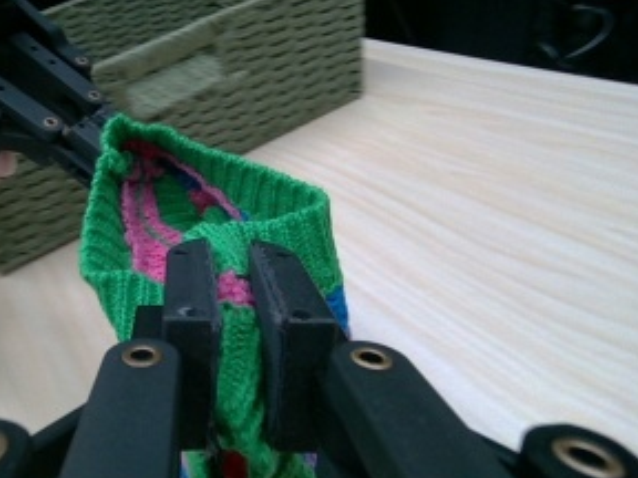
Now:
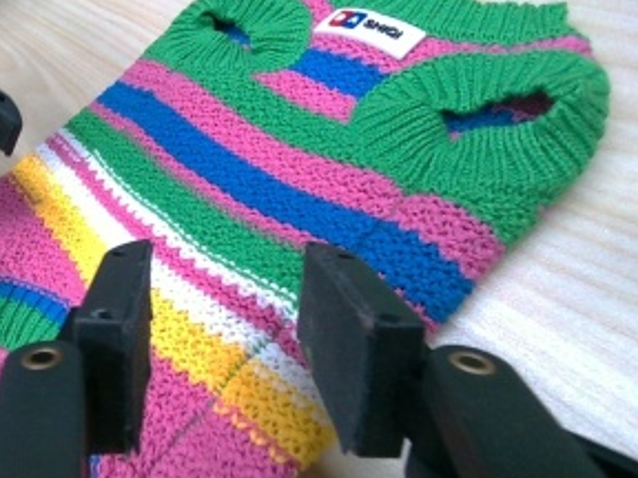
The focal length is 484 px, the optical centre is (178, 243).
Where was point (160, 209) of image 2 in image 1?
hidden
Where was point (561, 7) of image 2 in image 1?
out of view
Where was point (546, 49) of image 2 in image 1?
out of view
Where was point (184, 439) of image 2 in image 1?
out of view
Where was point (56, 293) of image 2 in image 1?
hidden
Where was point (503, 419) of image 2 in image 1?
on the gripper
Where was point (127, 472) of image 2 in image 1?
out of view
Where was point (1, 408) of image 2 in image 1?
on the gripper
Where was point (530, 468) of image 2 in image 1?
on the gripper
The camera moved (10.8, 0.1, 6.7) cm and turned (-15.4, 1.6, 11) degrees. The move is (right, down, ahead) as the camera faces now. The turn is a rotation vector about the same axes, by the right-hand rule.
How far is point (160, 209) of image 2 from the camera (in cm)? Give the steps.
Same point in image 1: hidden, so can't triangulate
Estimated depth: about 16.2 cm
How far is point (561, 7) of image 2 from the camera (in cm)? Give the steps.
Same point in image 1: out of view, so can't triangulate
Estimated depth: about 15.5 cm
